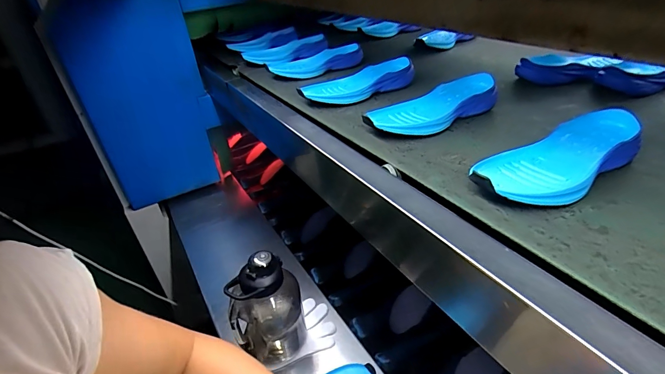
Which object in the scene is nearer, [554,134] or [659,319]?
[659,319]

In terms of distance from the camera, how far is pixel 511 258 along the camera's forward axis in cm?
32.7

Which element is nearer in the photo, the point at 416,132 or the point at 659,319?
the point at 659,319

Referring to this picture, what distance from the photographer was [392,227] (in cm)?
68.4

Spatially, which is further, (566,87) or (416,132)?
(566,87)

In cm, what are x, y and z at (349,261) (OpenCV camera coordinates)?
(4.2, 18.5, 90.9)

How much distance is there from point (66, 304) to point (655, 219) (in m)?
0.50

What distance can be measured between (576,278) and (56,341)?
0.38 m

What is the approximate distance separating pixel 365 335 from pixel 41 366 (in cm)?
67.4

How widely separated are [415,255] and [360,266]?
19.0 centimetres

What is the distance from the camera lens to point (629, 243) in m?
0.34

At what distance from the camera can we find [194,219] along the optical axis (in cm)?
99.7

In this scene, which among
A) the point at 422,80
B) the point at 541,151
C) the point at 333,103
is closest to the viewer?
the point at 541,151

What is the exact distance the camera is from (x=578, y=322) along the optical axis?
0.882ft

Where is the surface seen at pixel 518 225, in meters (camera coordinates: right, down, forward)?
(0.190, 0.039, 0.371)

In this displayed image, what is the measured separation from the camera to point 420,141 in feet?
1.73

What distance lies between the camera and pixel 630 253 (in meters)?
0.33

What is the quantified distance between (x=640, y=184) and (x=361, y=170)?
0.31 m

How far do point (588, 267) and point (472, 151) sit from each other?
0.706 feet

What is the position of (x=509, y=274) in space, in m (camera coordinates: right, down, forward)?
(0.152, 0.076, 0.312)

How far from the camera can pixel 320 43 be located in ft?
2.83

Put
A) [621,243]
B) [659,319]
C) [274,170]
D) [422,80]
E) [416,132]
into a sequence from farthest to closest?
[274,170], [422,80], [416,132], [621,243], [659,319]

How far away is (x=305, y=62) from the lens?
31.18 inches
